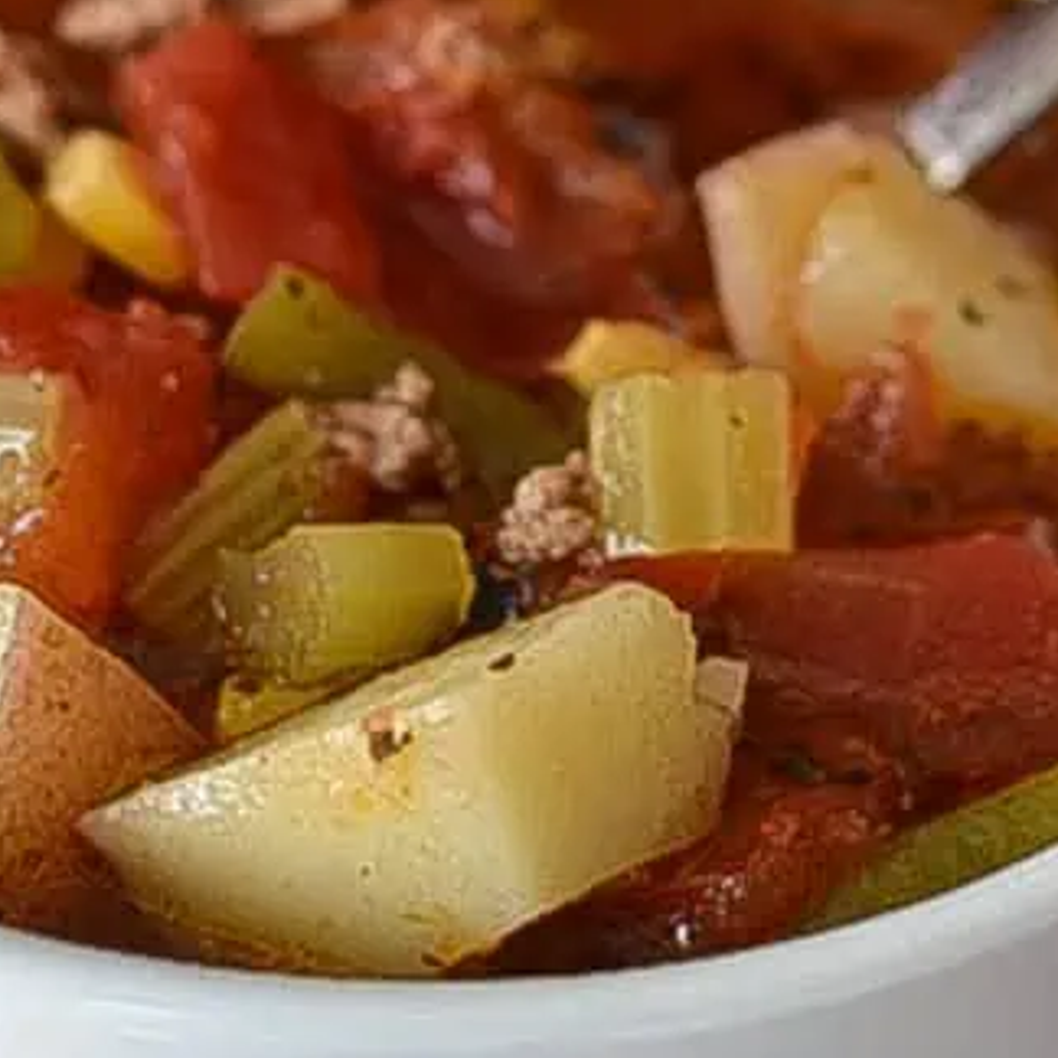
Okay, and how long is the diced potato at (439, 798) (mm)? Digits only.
32

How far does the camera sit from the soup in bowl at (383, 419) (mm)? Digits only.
390

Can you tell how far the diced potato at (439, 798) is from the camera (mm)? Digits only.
353

